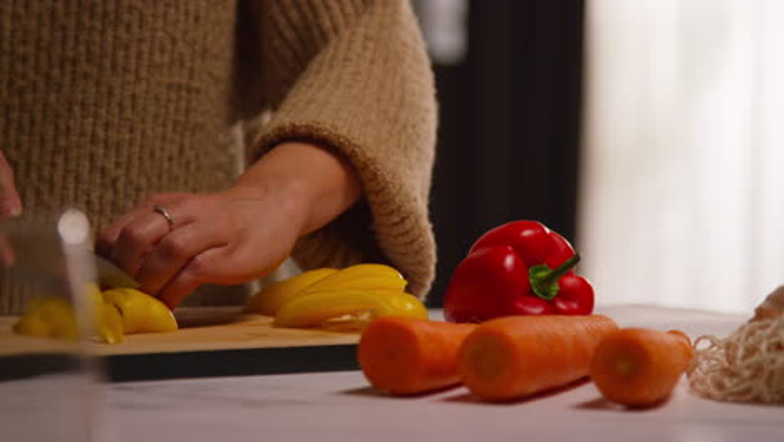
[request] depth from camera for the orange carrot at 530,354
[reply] The depth is 26.1 in.
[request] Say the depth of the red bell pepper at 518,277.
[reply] I'd say 39.5 in.
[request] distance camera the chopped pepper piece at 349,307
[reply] Close to 32.5 in.
